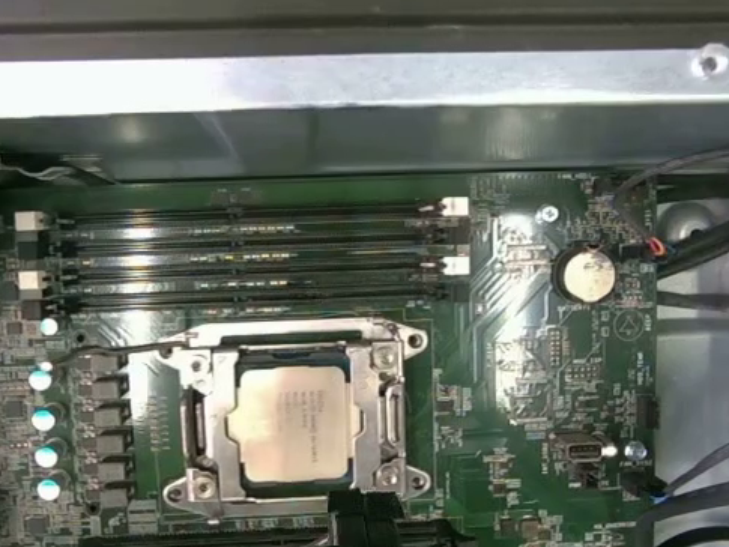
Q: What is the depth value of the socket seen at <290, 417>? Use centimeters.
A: 22.0 centimeters
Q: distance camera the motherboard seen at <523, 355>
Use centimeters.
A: 23.8 centimeters
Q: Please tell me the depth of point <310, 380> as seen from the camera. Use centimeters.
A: 22.1 centimeters
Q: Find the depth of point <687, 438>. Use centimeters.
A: 26.2 centimeters
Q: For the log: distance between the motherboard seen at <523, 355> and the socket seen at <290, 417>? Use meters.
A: 0.094 meters
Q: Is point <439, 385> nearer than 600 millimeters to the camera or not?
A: Yes
